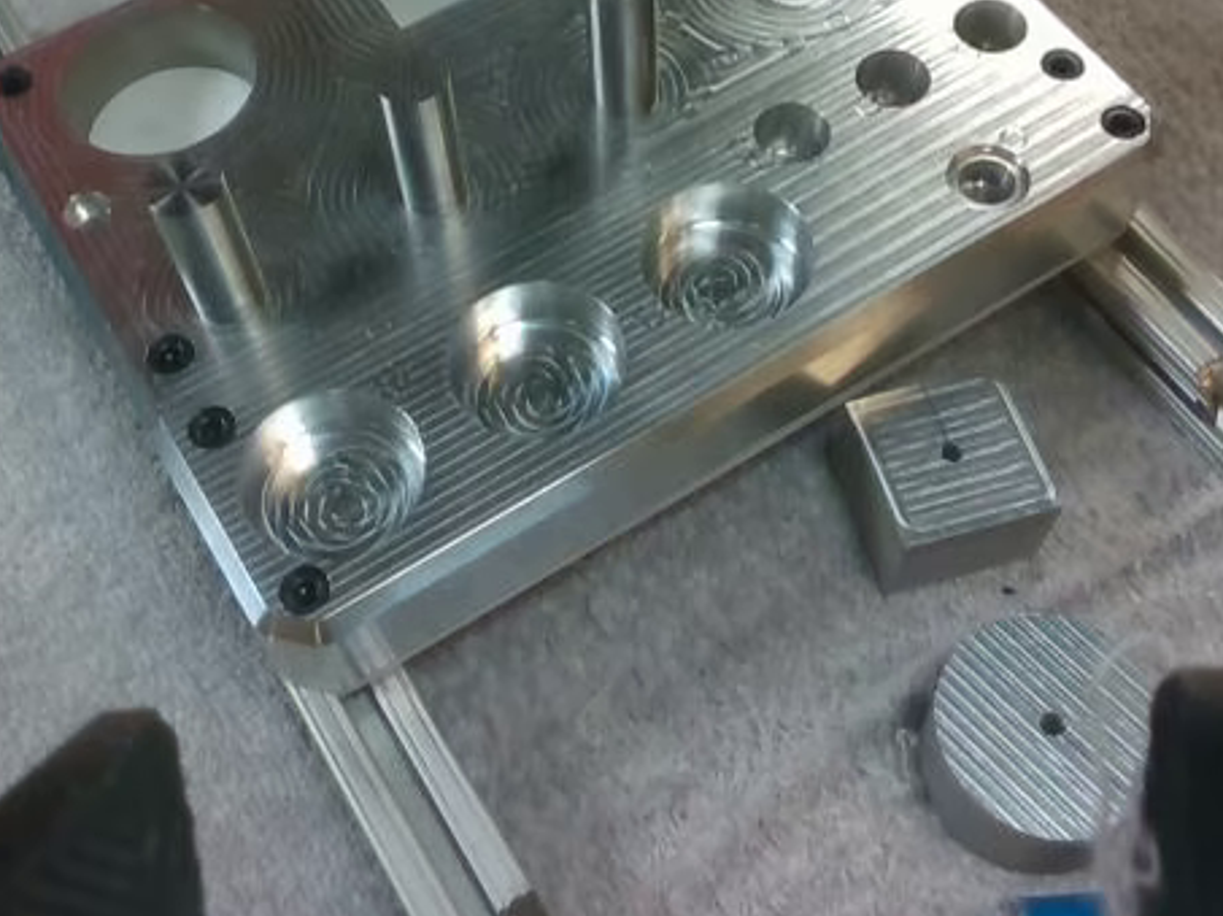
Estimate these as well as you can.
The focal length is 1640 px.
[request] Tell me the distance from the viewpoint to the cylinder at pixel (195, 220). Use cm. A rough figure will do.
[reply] It's 35 cm away.
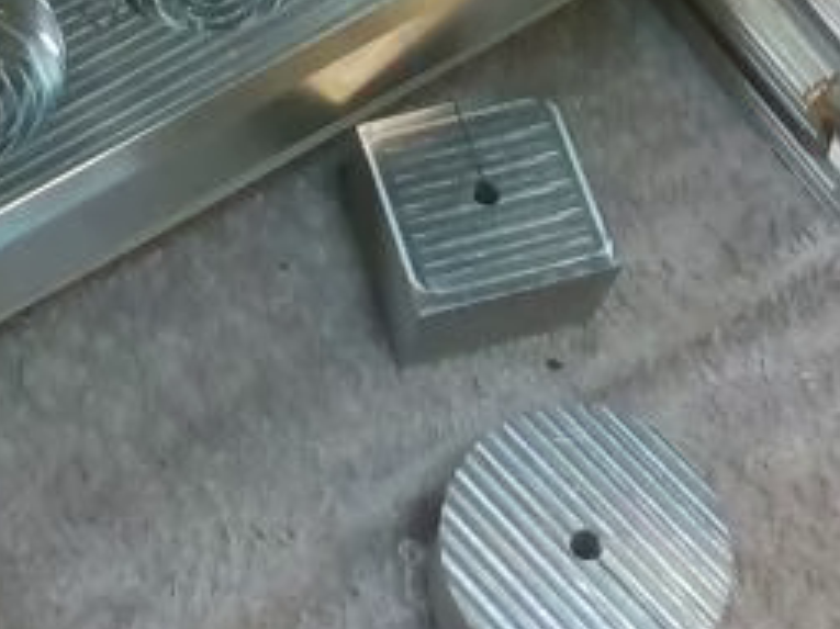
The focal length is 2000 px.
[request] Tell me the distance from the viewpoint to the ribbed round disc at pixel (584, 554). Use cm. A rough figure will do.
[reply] It's 34 cm away.
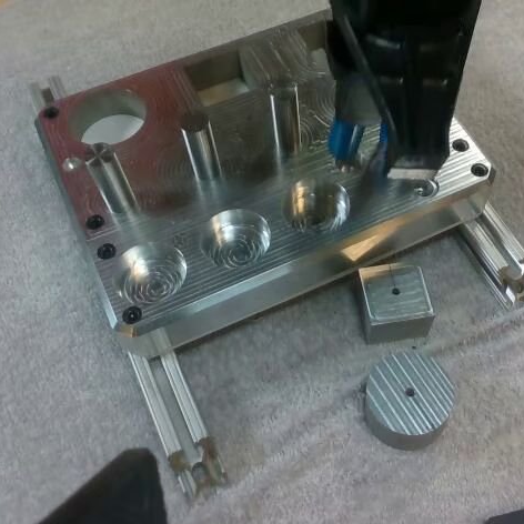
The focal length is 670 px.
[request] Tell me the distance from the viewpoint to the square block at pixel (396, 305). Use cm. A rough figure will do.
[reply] It's 40 cm away.
